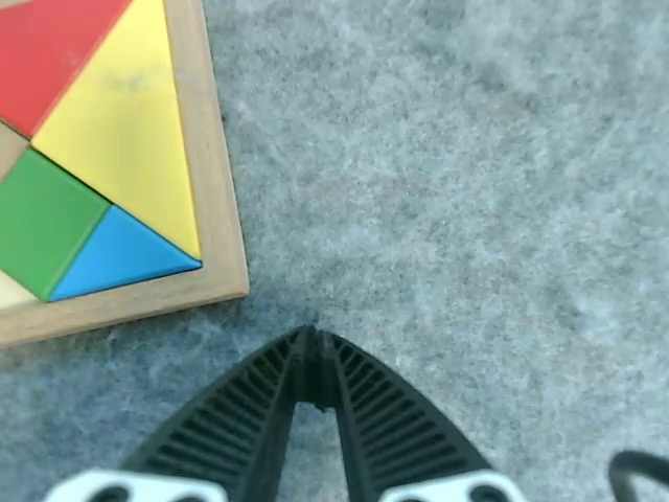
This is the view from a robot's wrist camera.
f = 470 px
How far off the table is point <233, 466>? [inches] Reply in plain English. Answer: Measured up from the table, point <233, 466> is at 2.1 inches.
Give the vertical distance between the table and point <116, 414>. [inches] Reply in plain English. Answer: Measured up from the table, point <116, 414> is at 0.0 inches.
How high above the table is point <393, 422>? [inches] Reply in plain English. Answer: Point <393, 422> is 1.6 inches above the table.
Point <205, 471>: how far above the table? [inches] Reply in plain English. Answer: Point <205, 471> is 2.1 inches above the table.
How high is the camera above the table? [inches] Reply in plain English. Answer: The camera is 5.3 inches above the table.
